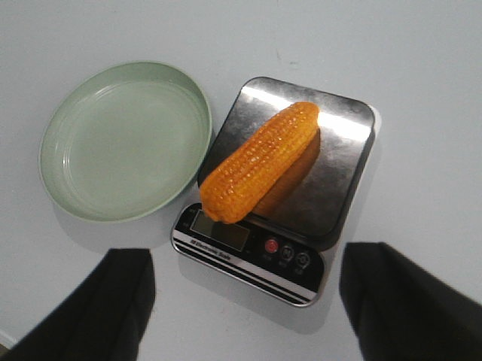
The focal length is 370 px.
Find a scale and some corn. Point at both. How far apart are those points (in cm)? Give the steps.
Scale: at (279, 250), depth ≈ 32.6 cm
Corn: at (231, 191), depth ≈ 30.2 cm
Offset in the image plane ≈ 6.7 cm
Depth offset = 32.6 - 30.2 = 2.4 cm
Distance = √(offset in the image plane² + depth offset²) = √(6.7² + 2.4²) = 7.1 cm
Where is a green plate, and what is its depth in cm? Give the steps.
Pixel: (126, 141)
Opposite edges: (61, 207), (190, 78)
Size in pixels = √((190 - 61)² + (207 - 78)²) = 182 px
Real size ≈ 19.3 cm
Depth = focal length × real size / size in pixels = 370 × 19.3 / 182 = 39.2 cm
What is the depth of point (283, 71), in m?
0.430
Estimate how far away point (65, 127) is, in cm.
43.6
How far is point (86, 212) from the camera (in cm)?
38.6
